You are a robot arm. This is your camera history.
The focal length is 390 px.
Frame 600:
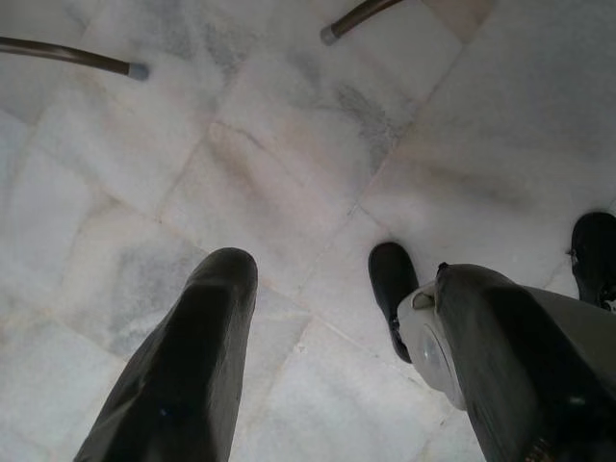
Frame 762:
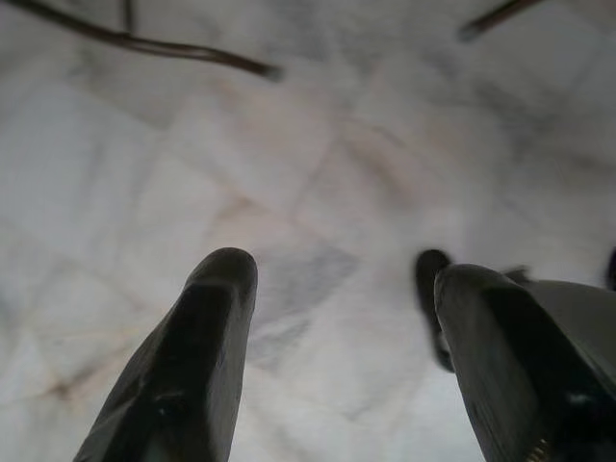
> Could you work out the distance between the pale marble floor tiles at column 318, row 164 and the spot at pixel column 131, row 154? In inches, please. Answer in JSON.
{"estimate_in": 15.7}
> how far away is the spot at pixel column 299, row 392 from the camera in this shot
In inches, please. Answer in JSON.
{"estimate_in": 25.4}
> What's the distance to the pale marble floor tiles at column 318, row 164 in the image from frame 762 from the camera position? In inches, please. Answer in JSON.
{"estimate_in": 25.7}
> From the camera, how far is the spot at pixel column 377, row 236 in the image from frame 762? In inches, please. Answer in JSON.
{"estimate_in": 25.1}
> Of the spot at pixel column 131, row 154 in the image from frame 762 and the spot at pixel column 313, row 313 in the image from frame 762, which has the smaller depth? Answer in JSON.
{"estimate": "spot at pixel column 313, row 313 in the image from frame 762"}
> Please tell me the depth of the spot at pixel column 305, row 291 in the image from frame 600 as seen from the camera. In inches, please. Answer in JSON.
{"estimate_in": 25.9}
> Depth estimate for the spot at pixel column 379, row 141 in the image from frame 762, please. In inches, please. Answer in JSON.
{"estimate_in": 25.3}
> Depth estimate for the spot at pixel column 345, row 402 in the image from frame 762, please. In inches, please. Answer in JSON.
{"estimate_in": 25.1}
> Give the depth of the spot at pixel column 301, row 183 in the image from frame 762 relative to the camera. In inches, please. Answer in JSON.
{"estimate_in": 25.9}
